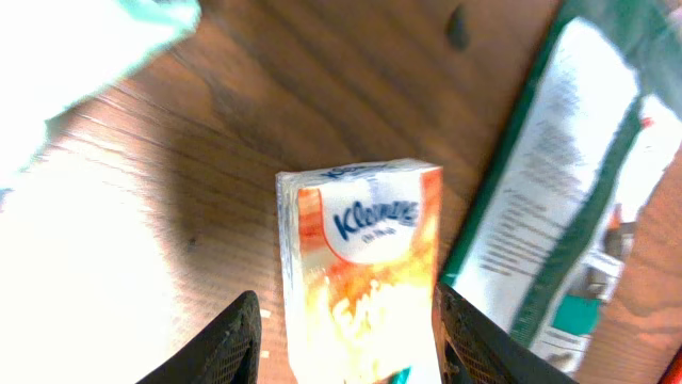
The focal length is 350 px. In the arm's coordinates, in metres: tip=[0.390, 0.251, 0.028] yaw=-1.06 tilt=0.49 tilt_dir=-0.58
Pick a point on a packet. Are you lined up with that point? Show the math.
Packet: at (358, 209)
Spot straight below the gripper: (320, 297)
Error right in the image: about 0.012 m
Error up in the image: about 0.027 m
Image right, in the arm's axes = (cos(yaw), sin(yaw)) = (cos(-1.06), sin(-1.06)) = (0.489, -0.872)
Image up, in the arm's axes = (-sin(yaw), cos(yaw)) = (0.872, 0.489)
Move = error right * image right + error up * image up = 0.012 * (0.489, -0.872) + 0.027 * (0.872, 0.489) = (0.029, 0.003) m
Goal = tip + move = (0.390, 0.251) + (0.029, 0.003) = (0.419, 0.254) m
Distance to move = sqrt(0.029^2 + 0.003^2) = 0.029 m
Lined up (within 0.02 m)? 0.029 >= 0.02, so no
